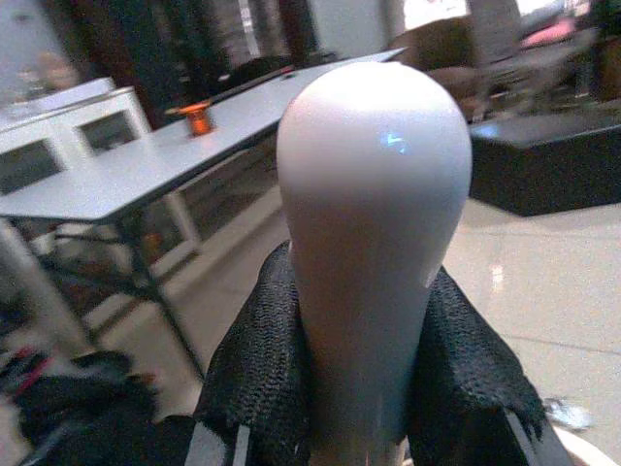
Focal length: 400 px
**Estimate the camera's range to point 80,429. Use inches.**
34 inches.

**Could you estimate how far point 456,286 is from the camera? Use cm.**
7 centimeters.

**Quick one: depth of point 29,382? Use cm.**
89 centimeters.

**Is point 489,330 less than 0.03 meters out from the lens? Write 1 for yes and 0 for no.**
0

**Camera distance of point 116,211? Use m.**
0.67 meters.

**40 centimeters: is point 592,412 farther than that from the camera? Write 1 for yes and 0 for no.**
1

